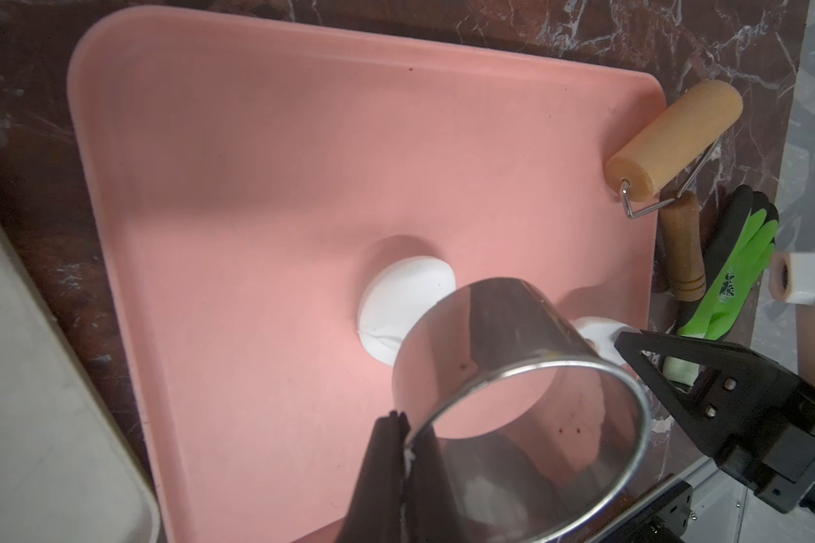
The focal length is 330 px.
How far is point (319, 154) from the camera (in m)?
0.168
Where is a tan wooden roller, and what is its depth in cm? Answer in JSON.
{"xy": [675, 141], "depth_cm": 23.6}
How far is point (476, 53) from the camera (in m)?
0.188
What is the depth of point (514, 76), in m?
0.214
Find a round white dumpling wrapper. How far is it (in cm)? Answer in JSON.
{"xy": [405, 303], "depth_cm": 19.7}
